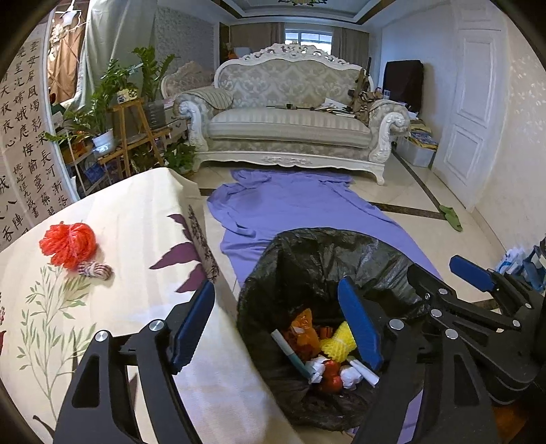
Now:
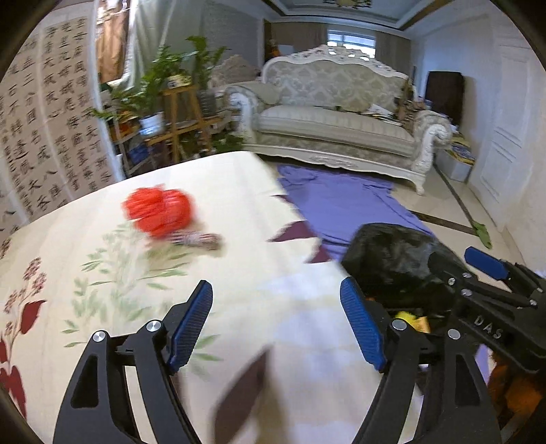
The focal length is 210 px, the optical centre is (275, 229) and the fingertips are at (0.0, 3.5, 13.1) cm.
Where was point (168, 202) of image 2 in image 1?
[70, 237]
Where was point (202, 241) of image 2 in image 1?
[96, 272]
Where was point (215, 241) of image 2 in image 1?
[106, 271]
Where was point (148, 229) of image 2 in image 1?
[60, 263]
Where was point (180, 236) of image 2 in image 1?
[83, 268]
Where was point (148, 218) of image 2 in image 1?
[58, 253]
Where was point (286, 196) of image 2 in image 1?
[182, 214]
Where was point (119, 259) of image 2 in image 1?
[48, 291]
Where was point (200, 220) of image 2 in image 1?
[102, 250]
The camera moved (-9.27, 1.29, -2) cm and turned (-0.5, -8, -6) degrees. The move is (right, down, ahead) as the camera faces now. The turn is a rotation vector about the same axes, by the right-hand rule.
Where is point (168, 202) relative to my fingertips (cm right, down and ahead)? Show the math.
Match in image 1: (70, 237)
Lens distortion: too large to triangulate
Estimated depth: about 19.9 cm
Right of the camera: about -11.3 cm
Down from the camera: about -2.9 cm
From the fingertips = (right, down, depth) - fingertips = (-11.3, -2.9, 19.9) - (0.0, 3.5, 13.1) = (-11.3, -6.4, 6.8) cm
Between the fingers? no
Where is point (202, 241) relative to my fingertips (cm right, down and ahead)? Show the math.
Match in image 1: (96, 272)
Lens distortion: too large to triangulate
Estimated depth: about 20.0 cm
Right of the camera: about -7.3 cm
Down from the camera: about 1.2 cm
From the fingertips = (right, down, depth) - fingertips = (-7.3, 1.2, 20.0) - (0.0, 3.5, 13.1) = (-7.3, -2.3, 6.9) cm
Between the fingers? no
